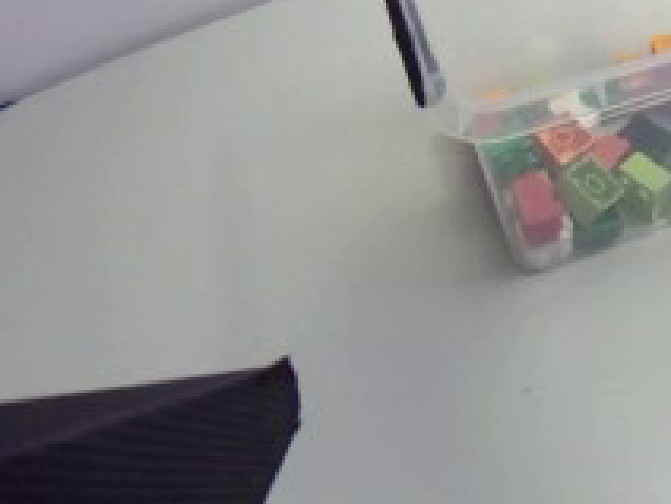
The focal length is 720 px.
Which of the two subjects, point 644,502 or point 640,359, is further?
point 640,359

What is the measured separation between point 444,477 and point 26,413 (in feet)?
1.143

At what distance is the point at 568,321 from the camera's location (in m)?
0.418

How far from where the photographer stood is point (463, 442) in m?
0.400

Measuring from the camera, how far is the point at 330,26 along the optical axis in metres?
0.644

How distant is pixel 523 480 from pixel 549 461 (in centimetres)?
1.8

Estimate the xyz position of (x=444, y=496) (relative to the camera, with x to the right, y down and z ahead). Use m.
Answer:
(0.056, 0.138, 0.386)

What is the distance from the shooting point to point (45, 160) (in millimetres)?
662

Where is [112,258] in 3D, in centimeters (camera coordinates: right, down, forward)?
(-18.2, 0.7, 56.2)

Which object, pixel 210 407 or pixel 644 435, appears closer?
pixel 210 407

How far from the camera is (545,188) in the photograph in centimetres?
37.1

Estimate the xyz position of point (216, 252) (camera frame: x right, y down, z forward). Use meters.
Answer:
(-0.089, 0.001, 0.532)

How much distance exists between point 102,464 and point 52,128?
68.4 cm

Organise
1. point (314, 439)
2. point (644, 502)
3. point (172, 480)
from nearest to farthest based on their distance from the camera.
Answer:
1. point (172, 480)
2. point (644, 502)
3. point (314, 439)

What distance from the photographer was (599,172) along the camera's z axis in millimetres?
362

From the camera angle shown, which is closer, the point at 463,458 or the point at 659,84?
the point at 659,84

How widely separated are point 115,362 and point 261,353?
0.387 feet

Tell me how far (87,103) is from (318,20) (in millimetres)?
250

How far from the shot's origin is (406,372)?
1.424ft

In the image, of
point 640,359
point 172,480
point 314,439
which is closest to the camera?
point 172,480

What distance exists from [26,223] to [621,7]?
53.3cm

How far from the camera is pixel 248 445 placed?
0.104 m

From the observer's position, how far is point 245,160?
22.67 inches
